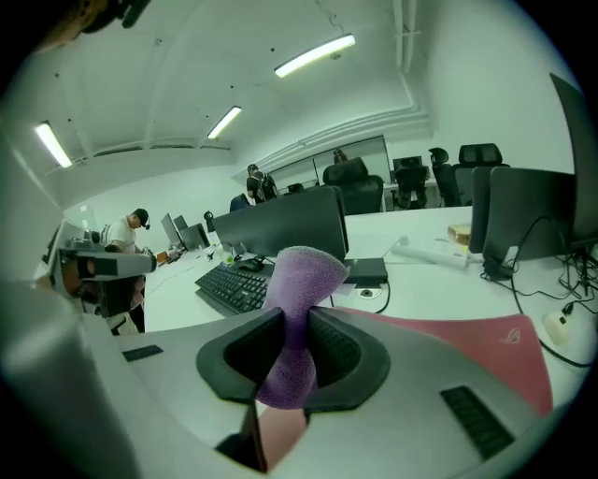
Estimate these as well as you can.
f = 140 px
Q1. How distant is the surface at [243, 218] from the cloth at [296, 309]?
A1. 59 cm

Q2. Can you tell how far the surface at [228, 125] is from the camera?
A2. 311 cm

Q3. For this image, determine the depth of the cloth at [296, 309].
A3. 10 cm

Q4. What depth does the camera see the surface at [195, 183] at?
A4. 336 cm

